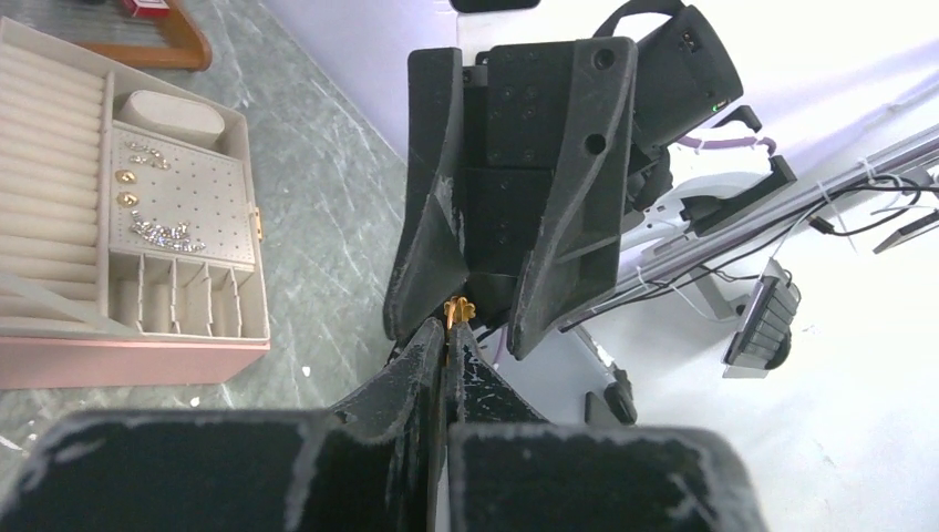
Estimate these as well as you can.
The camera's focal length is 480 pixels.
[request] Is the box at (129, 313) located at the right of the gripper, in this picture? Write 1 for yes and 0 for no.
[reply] 0
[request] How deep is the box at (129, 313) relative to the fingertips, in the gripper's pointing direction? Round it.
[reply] 8 cm
